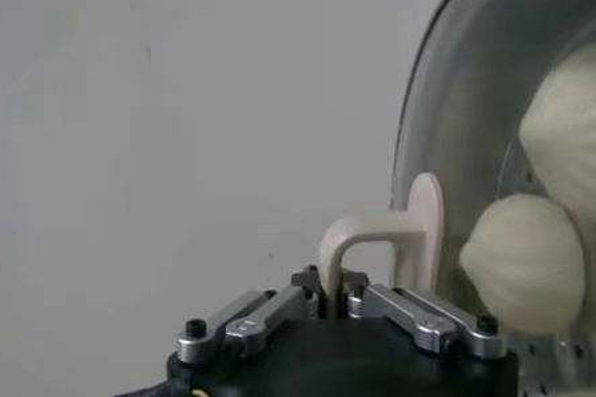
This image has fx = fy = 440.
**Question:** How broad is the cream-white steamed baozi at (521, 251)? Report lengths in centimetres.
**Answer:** 6.0 cm

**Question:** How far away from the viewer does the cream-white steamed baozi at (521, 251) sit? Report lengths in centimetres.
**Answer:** 23.3 cm

